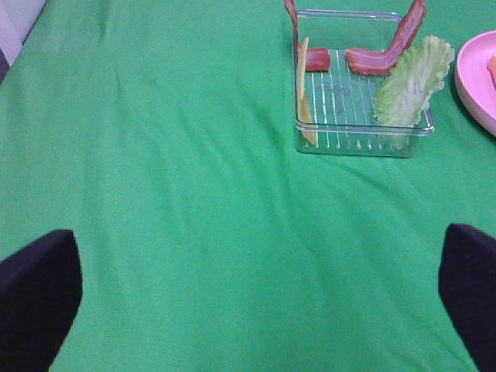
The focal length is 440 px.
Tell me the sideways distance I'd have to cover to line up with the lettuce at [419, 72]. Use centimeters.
right 16.8 centimeters
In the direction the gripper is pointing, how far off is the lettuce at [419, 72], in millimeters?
348 millimeters
